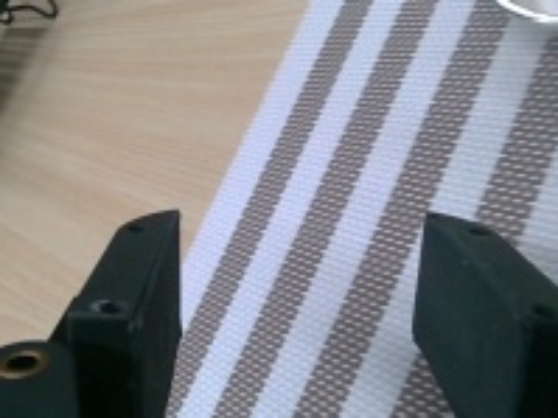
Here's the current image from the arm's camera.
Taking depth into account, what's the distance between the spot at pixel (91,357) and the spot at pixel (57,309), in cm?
They're about 16.2 centimetres apart.

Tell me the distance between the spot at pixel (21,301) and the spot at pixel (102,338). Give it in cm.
Around 18.8 centimetres, point to point.

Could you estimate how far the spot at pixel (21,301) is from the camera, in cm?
Estimated at 23.5 centimetres.

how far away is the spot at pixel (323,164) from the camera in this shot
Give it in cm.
Roughly 17.1 centimetres.

